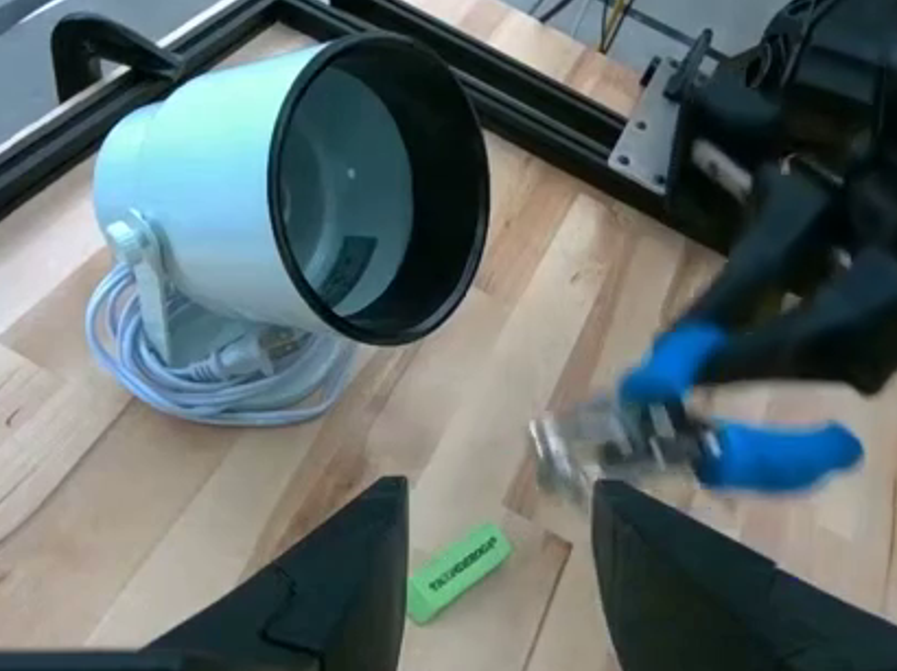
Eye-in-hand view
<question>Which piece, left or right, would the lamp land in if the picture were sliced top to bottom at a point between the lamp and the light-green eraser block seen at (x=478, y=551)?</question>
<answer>Left</answer>
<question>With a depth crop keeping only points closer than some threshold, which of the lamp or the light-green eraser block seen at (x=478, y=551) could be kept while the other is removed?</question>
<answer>The lamp</answer>
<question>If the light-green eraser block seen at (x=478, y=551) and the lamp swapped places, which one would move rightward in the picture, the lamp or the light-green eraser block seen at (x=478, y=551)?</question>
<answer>The lamp</answer>
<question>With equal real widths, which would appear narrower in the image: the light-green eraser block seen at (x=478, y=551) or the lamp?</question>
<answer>The light-green eraser block</answer>
